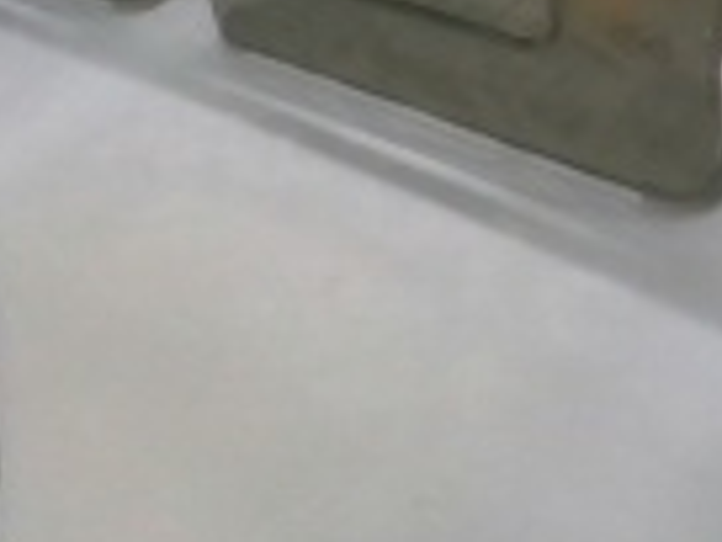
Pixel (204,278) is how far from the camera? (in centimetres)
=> Pixel (204,278) sits about 25.3 centimetres away.
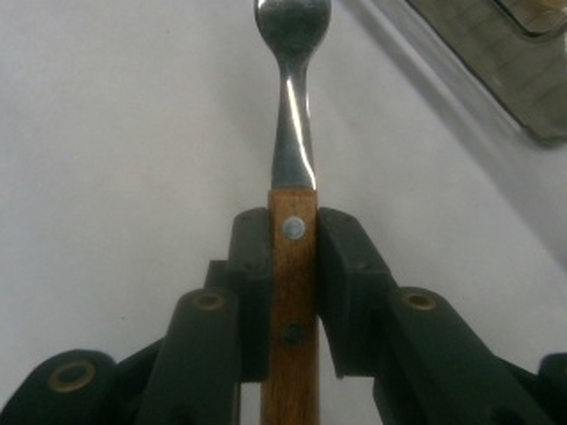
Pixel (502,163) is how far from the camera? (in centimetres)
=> Pixel (502,163) sits about 16.0 centimetres away.
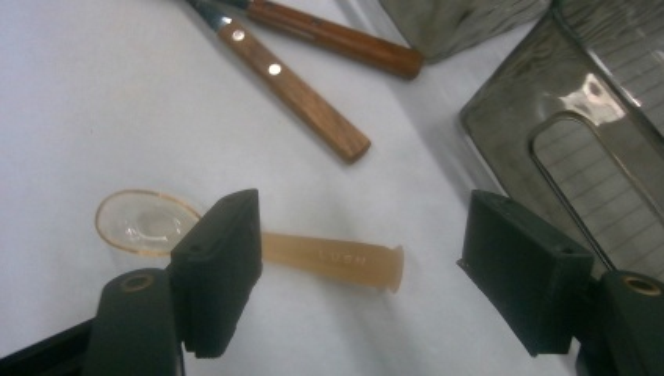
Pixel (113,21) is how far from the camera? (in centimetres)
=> Pixel (113,21) sits about 18.5 centimetres away.
